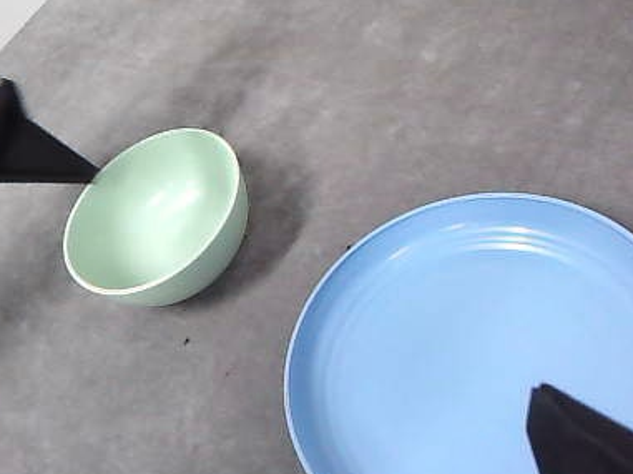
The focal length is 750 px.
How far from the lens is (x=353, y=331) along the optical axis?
429mm

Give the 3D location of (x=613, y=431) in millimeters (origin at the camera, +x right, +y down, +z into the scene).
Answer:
(40, 26, 107)

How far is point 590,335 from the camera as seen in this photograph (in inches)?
15.16

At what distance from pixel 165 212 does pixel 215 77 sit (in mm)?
150

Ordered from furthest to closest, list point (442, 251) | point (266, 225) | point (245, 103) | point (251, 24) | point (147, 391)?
point (251, 24)
point (245, 103)
point (266, 225)
point (147, 391)
point (442, 251)

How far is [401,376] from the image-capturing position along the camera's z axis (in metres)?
0.41

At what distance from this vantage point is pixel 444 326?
415 millimetres

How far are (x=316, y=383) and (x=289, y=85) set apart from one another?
0.27 meters

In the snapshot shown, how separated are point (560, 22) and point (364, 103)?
0.14 meters

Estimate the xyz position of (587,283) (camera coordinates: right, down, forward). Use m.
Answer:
(0.138, 0.024, 0.398)

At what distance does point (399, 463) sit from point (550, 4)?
333mm

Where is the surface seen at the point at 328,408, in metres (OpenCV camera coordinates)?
(0.006, 0.093, 0.409)

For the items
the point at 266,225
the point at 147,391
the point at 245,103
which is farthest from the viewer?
the point at 245,103

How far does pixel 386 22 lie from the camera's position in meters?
0.59

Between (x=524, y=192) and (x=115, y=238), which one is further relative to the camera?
(x=115, y=238)

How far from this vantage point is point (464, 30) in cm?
54.9

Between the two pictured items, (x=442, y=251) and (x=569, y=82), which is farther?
(x=569, y=82)

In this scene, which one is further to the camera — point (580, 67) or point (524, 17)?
point (524, 17)

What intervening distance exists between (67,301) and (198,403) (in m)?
0.16

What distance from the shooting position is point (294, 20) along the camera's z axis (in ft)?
2.09

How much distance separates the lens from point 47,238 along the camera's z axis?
59.5cm

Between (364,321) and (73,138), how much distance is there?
14.39 inches

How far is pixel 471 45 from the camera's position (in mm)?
538
